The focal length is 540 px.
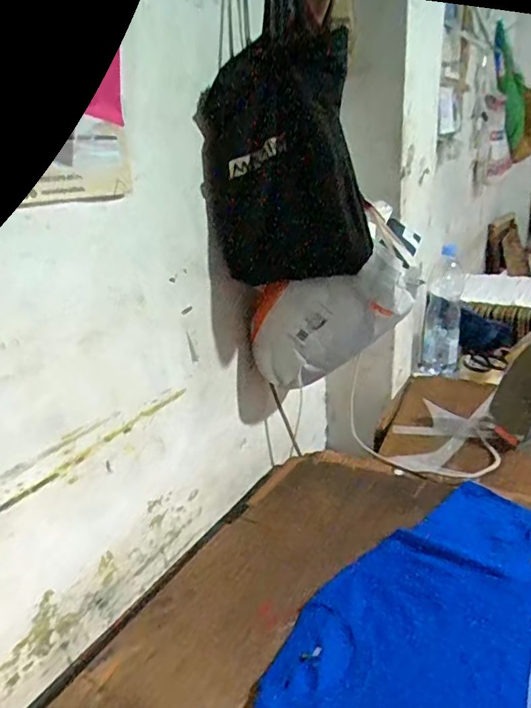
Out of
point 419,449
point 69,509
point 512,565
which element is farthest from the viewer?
point 419,449

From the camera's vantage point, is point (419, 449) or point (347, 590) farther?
point (419, 449)

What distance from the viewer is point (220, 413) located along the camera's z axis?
0.98 meters

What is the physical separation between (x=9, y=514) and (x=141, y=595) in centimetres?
30.2

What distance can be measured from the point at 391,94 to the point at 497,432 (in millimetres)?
697

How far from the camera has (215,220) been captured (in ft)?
2.96

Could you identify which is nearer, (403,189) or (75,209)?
(75,209)

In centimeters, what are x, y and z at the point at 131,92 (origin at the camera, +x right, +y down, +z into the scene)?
(-16.6, -32.5, 67.6)

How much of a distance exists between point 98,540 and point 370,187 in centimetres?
91.6

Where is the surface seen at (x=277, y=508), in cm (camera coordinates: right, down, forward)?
(2.0, 26.5, 92.9)

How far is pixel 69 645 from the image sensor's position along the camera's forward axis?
728 mm

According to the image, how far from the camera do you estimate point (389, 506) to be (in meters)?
0.96

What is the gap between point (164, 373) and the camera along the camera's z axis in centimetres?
81.9

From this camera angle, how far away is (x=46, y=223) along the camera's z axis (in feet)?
1.97

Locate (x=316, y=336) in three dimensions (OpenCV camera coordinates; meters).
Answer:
(0.088, -0.030, 0.935)

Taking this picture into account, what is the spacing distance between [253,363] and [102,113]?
54.8cm

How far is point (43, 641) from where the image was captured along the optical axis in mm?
688

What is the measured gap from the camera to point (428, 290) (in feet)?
4.71

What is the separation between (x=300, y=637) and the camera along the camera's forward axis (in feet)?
2.27

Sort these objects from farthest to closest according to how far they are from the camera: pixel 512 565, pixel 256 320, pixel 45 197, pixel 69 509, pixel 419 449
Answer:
1. pixel 419 449
2. pixel 256 320
3. pixel 512 565
4. pixel 69 509
5. pixel 45 197

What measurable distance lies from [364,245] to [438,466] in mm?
461

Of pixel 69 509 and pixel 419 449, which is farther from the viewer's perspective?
pixel 419 449

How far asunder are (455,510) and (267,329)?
0.43 m
